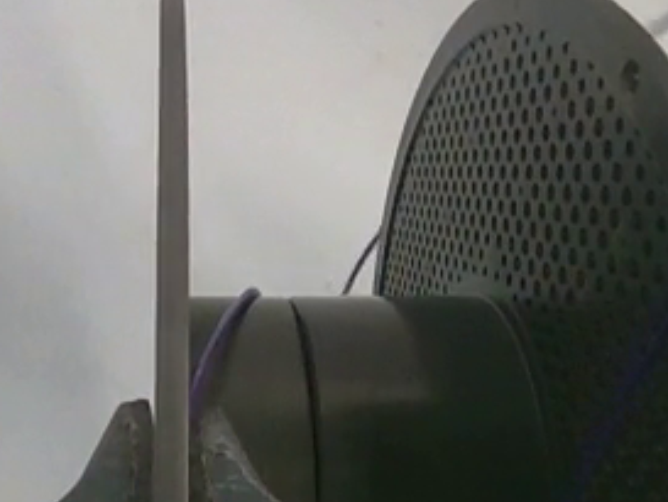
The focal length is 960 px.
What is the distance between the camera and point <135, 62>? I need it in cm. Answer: 46.8 cm
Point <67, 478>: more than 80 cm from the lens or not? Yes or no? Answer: no
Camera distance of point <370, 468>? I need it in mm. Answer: 155 mm
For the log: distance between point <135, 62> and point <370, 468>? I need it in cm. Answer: 35.4 cm
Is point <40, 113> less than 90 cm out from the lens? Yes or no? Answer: yes
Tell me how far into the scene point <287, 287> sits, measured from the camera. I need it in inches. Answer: 17.6 in
